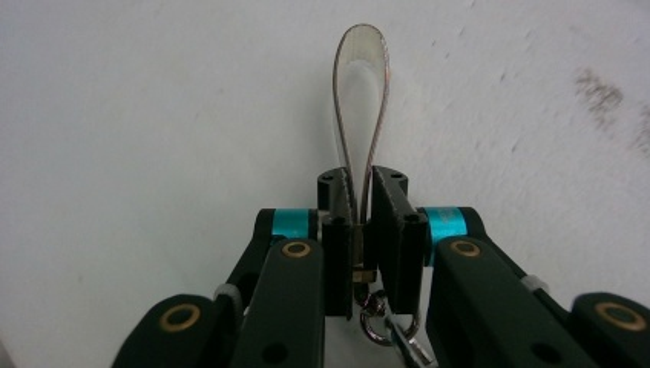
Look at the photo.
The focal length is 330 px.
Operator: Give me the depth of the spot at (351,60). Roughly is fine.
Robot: 14 centimeters
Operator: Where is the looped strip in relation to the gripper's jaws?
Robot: The ends of the looped strip are between the two black jaws, with the loop sticking out past them.
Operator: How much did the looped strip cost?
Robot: The photo can't show its price.
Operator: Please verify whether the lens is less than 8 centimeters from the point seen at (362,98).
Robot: no
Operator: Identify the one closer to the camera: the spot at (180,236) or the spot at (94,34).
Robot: the spot at (180,236)
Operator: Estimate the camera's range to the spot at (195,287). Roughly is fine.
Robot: 11 centimeters
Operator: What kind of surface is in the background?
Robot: A plain whitish surface with some dark smudges.
